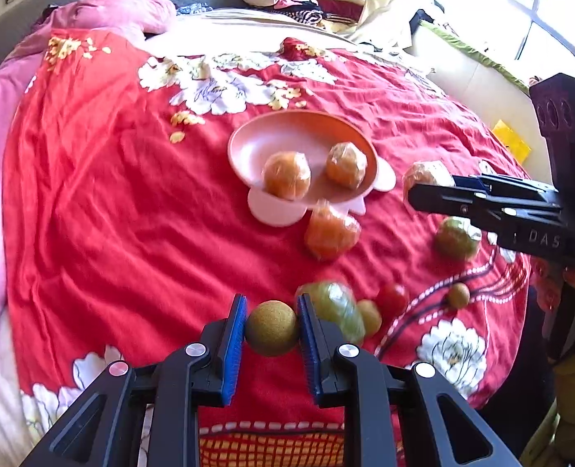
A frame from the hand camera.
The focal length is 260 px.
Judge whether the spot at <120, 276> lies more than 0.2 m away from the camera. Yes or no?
No.
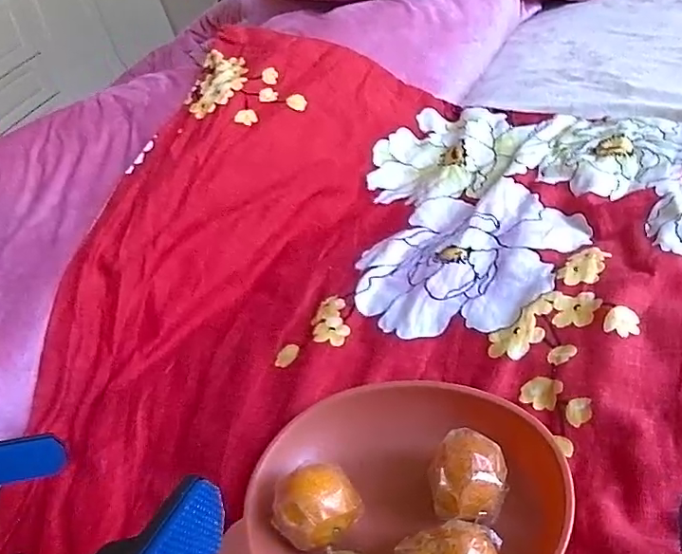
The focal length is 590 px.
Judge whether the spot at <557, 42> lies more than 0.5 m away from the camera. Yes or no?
Yes.
